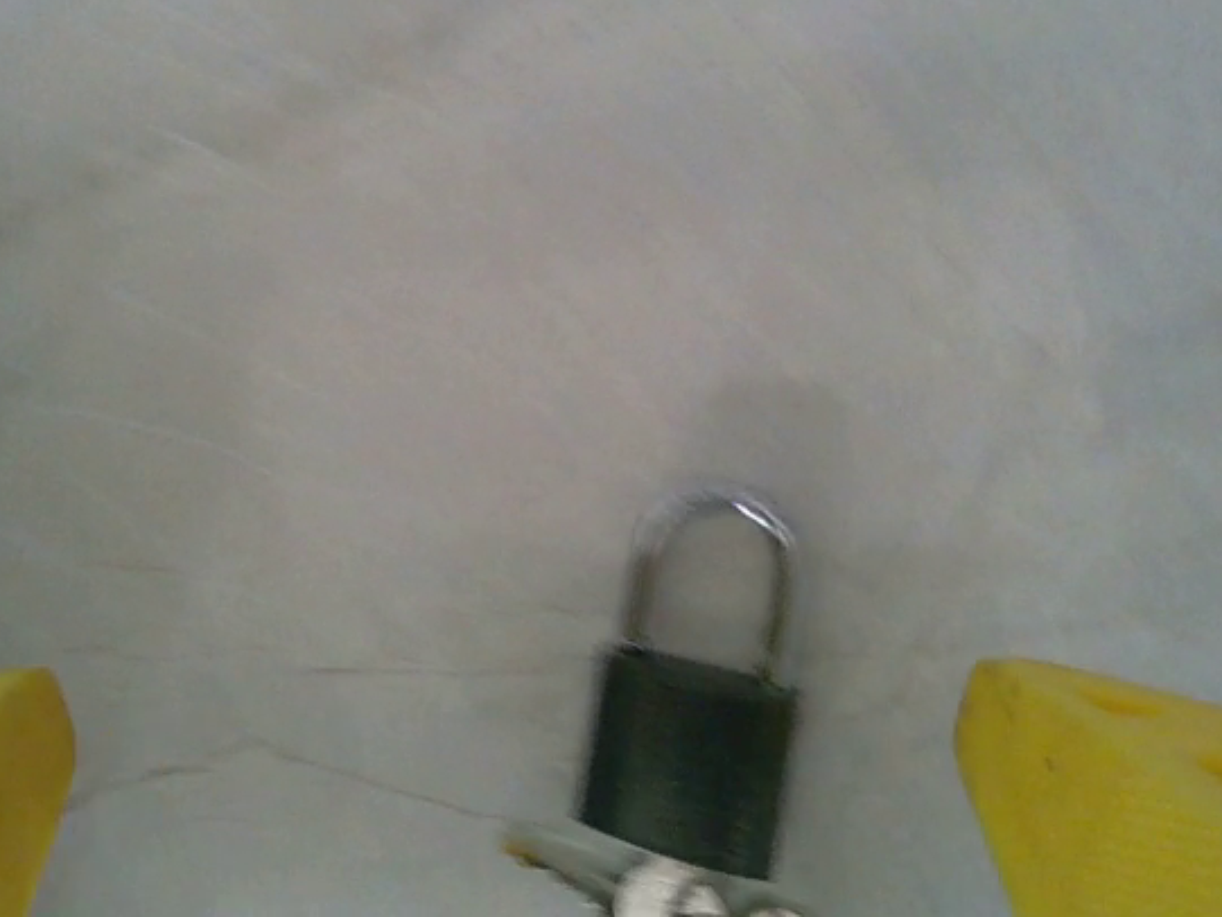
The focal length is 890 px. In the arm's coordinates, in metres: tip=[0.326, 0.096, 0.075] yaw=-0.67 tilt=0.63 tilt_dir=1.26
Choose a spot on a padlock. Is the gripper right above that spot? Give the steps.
Padlock: pixel (692, 755)
Going straight down, the gripper lands at: (601, 622)
Gap right in the picture ~ 0.016 m
Gap up in the picture ~ -0.018 m
Picture right, in the arm's axes = (cos(yaw), sin(yaw)) = (cos(-0.67), sin(-0.67)) = (0.784, -0.621)
Picture up, in the arm's axes = (-sin(yaw), cos(yaw)) = (0.621, 0.784)
Move = gap right * picture right + gap up * picture up = 0.016 * (0.784, -0.621) + (-0.018) * (0.621, 0.784) = (0.001, -0.024) m
Goal = tip + move = (0.326, 0.096) + (0.001, -0.024) = (0.327, 0.072) m
Length of the move = sqrt(0.001**2 + (-0.024)**2) = 0.024 m
Lined up (within 0.02 m)? 0.024 >= 0.02, so no
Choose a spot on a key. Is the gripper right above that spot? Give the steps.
Key: pixel (653, 879)
Going straight down, the gripper lands at: (601, 622)
Gap right in the picture ~ 0.008 m
Gap up in the picture ~ -0.044 m
Picture right, in the arm's axes = (cos(yaw), sin(yaw)) = (cos(-0.67), sin(-0.67)) = (0.784, -0.621)
Picture up, in the arm's axes = (-sin(yaw), cos(yaw)) = (0.621, 0.784)
Move = gap right * picture right + gap up * picture up = 0.008 * (0.784, -0.621) + (-0.044) * (0.621, 0.784) = (-0.021, -0.039) m
Goal = tip + move = (0.326, 0.096) + (-0.021, -0.039) = (0.305, 0.057) m
Length of the move = sqrt((-0.021)**2 + (-0.039)**2) = 0.044 m
Lined up (within 0.02 m)? 0.044 >= 0.02, so no
